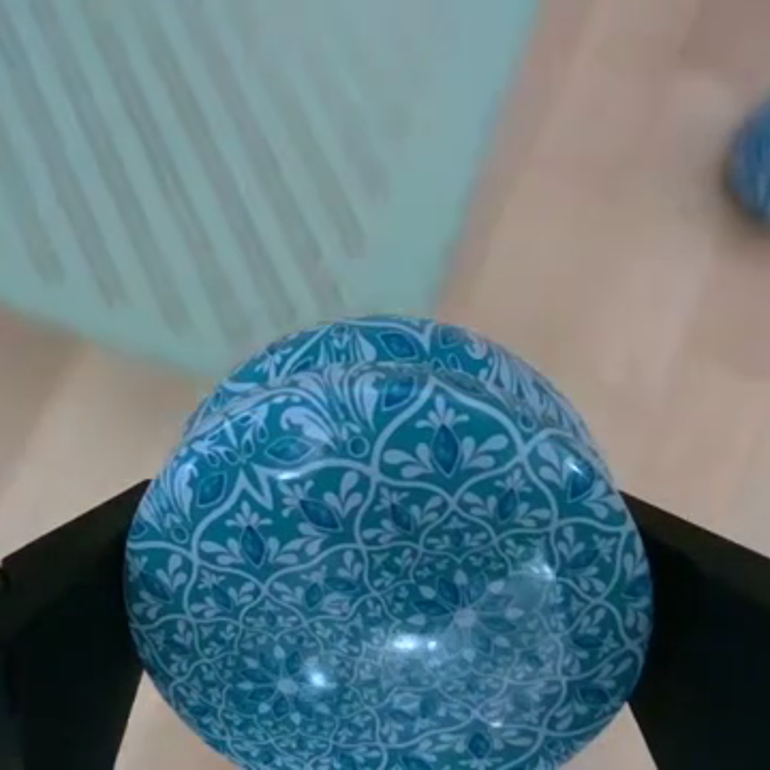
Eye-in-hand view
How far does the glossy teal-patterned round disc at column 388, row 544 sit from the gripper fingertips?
Close to 4.0 cm.
